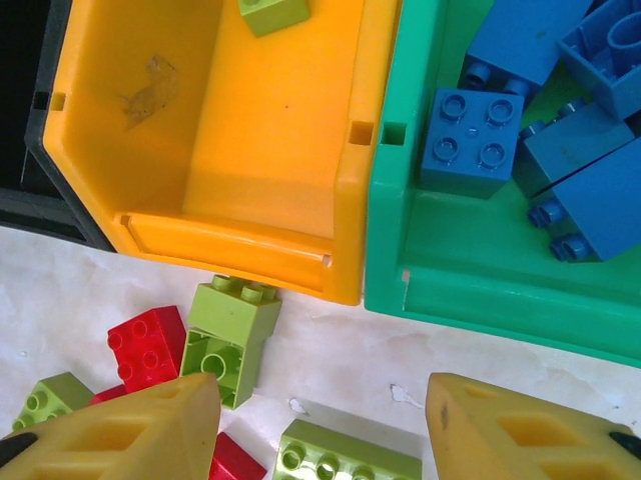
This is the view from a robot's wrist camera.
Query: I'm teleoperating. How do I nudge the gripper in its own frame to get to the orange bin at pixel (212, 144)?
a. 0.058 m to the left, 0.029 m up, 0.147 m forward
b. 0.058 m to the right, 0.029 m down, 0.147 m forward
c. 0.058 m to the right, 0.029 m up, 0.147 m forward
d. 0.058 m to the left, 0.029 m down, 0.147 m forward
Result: a
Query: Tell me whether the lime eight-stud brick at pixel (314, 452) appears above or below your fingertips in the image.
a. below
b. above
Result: a
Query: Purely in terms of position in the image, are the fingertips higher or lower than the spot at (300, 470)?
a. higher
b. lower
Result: a
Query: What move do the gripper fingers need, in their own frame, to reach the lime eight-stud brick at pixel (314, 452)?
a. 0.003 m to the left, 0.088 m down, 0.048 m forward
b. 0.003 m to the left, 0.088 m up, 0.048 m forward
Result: a
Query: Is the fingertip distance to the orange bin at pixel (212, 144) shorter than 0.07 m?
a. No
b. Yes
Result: a
